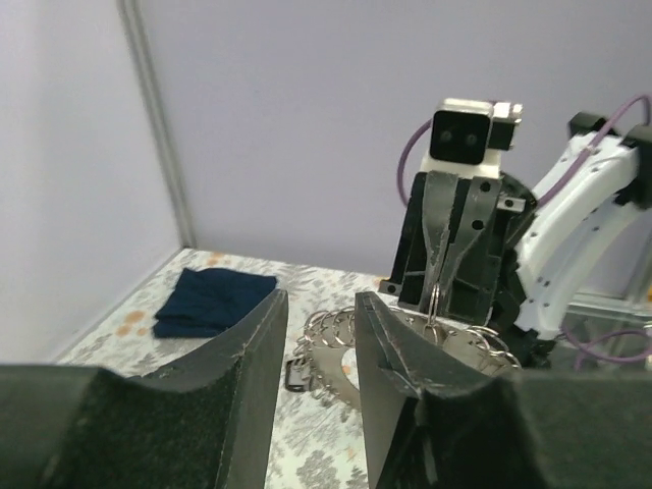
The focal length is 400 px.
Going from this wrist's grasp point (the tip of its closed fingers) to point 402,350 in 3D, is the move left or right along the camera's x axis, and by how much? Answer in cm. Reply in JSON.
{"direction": "right", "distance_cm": 2.0}

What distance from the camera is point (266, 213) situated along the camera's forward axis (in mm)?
953

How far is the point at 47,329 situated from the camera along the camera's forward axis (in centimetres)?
71.1

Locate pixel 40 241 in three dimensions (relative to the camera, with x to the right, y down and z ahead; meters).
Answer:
(-0.500, -0.014, 0.680)

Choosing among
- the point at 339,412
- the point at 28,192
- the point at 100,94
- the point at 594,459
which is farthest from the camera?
the point at 100,94

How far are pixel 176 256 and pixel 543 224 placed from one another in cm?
84.8

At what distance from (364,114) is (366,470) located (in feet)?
1.99

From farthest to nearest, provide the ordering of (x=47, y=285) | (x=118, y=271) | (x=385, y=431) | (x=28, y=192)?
(x=118, y=271)
(x=47, y=285)
(x=28, y=192)
(x=385, y=431)

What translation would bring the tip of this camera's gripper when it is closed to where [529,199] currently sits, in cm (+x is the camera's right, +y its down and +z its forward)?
(17.7, -6.2, 19.1)

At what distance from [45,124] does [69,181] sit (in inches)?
4.08

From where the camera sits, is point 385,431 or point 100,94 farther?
point 100,94

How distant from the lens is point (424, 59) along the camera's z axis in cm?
68.8

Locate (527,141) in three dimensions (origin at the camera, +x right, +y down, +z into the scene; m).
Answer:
(0.359, -0.196, 0.710)

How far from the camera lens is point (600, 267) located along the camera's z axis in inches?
30.29

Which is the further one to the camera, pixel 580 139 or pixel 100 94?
pixel 100 94

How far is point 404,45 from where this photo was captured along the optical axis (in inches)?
26.98

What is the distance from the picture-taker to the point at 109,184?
808 mm

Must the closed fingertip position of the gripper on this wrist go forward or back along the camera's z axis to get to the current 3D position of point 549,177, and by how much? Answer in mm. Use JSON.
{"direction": "forward", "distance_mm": 271}

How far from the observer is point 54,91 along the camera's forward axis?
2.206ft

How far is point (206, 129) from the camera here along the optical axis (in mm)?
884

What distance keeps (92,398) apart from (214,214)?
100.9 cm

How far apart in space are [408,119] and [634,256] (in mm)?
499

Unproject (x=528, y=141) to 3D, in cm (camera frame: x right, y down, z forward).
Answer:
(36.0, -19.6, 70.9)

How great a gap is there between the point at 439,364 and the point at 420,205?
20.8cm

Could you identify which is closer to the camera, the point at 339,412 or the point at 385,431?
the point at 385,431

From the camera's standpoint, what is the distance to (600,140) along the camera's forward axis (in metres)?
0.40

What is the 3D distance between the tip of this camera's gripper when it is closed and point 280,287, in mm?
723
